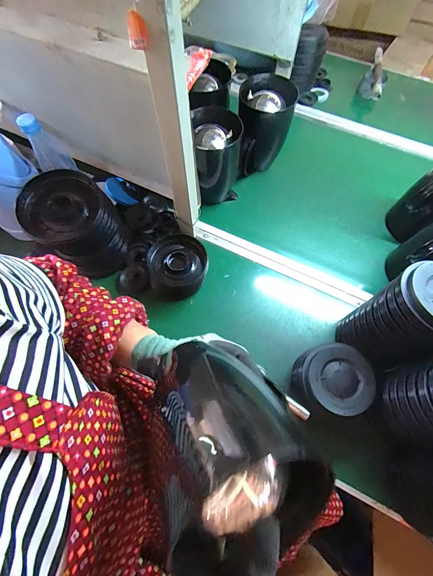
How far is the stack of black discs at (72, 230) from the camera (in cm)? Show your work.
Endpoints: (32, 178), (122, 268)
Real size ≈ 25.4 cm
Size in pixels = √((122 − 32)² + (268 − 178)²) = 127 px
Focal length ≈ 270 px
Distance from the camera = focal length × real size ÷ size in pixels = 270 × 25.4 ÷ 127 = 54.0 cm
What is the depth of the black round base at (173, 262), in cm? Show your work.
Endpoints: (177, 233), (177, 300)
Real size ≈ 14.6 cm
Size in pixels = 300 − 233 = 67 px
Distance from the camera = focal length × real size ÷ size in pixels = 270 × 14.6 ÷ 67 = 58.8 cm
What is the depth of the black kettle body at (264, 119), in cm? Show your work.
Endpoints: (267, 73), (263, 172)
Real size ≈ 24.7 cm
Size in pixels = √((267 − 263)² + (172 − 73)²) = 99 px
Distance from the camera = focal length × real size ÷ size in pixels = 270 × 24.7 ÷ 99 = 67.4 cm
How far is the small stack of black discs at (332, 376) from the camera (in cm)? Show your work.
Endpoints: (289, 381), (376, 381)
Real size ≈ 15.8 cm
Size in pixels = 376 − 289 = 87 px
Distance from the camera = focal length × real size ÷ size in pixels = 270 × 15.8 ÷ 87 = 49.0 cm
